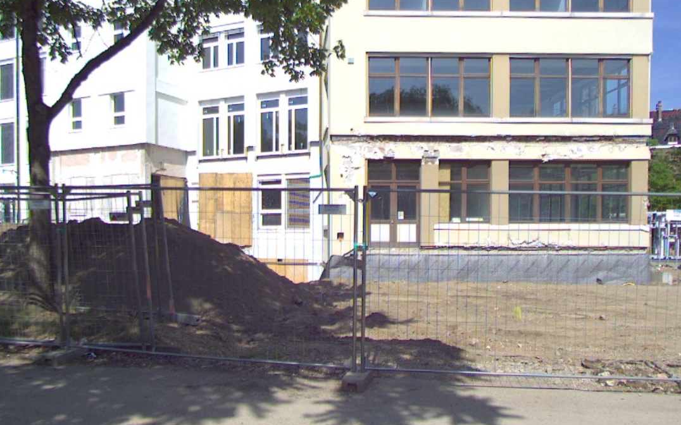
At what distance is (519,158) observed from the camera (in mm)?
26494

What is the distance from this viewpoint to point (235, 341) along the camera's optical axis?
8.80m

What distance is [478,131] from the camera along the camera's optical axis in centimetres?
2609

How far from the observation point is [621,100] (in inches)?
1127

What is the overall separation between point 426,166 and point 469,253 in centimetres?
387

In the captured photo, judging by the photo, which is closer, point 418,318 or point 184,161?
point 418,318

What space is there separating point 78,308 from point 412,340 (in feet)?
16.8

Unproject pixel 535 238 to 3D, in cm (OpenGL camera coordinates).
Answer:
(792, -105, -2623)

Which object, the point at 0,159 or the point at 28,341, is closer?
the point at 28,341

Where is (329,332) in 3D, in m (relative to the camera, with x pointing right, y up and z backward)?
(-0.18, -1.75, -9.46)

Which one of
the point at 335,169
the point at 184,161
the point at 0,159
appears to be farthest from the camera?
the point at 0,159

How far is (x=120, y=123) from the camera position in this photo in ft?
107

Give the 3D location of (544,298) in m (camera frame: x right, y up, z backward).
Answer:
(5.04, -2.06, -15.87)

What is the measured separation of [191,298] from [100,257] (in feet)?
8.70

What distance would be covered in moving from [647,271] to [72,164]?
28.9 meters

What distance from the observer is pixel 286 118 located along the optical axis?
3276cm

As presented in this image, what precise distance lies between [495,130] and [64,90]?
19934mm

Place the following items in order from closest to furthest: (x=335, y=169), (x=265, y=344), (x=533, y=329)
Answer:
1. (x=265, y=344)
2. (x=533, y=329)
3. (x=335, y=169)

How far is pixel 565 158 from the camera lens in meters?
26.6

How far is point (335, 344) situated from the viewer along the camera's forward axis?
8.50 m

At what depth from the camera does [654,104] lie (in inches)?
1072

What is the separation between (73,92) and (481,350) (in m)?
6.95

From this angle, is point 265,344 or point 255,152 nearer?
point 265,344
